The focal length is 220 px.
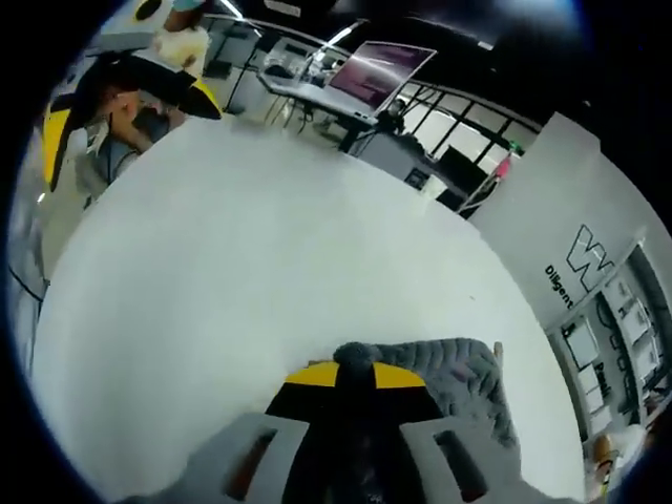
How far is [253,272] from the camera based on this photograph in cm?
18.4

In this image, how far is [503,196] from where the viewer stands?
2.11 meters

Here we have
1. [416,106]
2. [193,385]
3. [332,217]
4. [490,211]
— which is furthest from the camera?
[416,106]

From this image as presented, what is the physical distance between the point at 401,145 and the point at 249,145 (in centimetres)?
211.9

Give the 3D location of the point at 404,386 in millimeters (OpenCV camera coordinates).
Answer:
(24, 54, 82)

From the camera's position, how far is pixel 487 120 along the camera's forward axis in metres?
2.87

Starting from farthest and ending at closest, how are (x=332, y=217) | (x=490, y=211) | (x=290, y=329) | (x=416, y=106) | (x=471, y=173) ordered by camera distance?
(x=416, y=106) > (x=471, y=173) > (x=490, y=211) > (x=332, y=217) > (x=290, y=329)

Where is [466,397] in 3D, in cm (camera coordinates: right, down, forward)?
(9.6, 11.0, 13.6)

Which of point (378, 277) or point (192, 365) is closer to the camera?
point (192, 365)

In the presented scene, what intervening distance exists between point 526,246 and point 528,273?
31.0cm

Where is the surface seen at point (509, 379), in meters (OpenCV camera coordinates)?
(0.282, 0.206, 0.270)

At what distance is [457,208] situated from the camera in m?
2.53

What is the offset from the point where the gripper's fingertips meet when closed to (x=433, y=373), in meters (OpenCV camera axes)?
(0.054, 0.030, 0.018)

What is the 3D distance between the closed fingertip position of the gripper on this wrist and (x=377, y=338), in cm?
8.1

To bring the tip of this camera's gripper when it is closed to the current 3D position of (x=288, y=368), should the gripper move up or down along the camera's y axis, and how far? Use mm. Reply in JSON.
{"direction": "down", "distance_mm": 21}

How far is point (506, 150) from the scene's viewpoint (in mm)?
2618

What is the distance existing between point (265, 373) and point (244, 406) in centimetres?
3.0

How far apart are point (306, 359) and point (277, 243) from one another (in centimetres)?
12.3

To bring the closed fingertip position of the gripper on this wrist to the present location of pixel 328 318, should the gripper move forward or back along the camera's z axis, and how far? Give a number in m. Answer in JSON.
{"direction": "forward", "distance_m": 0.065}

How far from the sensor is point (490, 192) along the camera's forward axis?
2145mm

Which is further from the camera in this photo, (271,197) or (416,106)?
(416,106)

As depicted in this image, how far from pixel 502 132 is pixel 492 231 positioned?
6.861 feet

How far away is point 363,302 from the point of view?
0.23 m

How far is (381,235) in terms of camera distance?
353mm

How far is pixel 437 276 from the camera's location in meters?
0.36

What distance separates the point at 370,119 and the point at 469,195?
2566 millimetres

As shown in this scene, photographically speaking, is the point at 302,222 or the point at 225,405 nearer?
the point at 225,405
